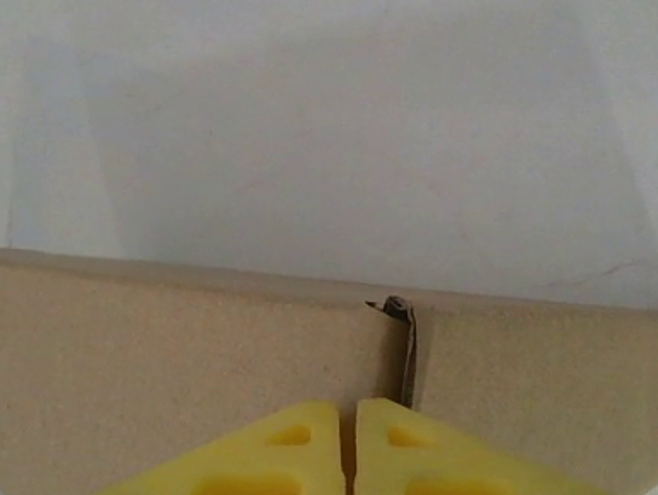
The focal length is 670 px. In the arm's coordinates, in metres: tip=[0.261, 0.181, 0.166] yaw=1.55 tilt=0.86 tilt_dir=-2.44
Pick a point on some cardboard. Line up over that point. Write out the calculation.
Cardboard: at (62, 374)
Going straight down, the gripper lands at: (647, 352)
Gap right in the image ≈ -0.080 m
Gap up in the image ≈ 0.001 m
Image right, in the arm's axes = (cos(yaw), sin(yaw)) = (cos(1.55), sin(1.55)) = (0.021, 1.000)
Image up, in the arm's axes = (-sin(yaw), cos(yaw)) = (-1.000, 0.021)
Move = gap right · image right + gap up · image up = -0.080 · (0.021, 1.000) + 0.001 · (-1.000, 0.021) = (-0.003, -0.080) m
New position = tip + move = (0.261, 0.181) + (-0.003, -0.080) = (0.258, 0.101) m
Distance to move = √((-0.003)² + (-0.080)²) = 0.080 m
Lined up already (within 0.02 m)? 0.080 ≥ 0.02, so no
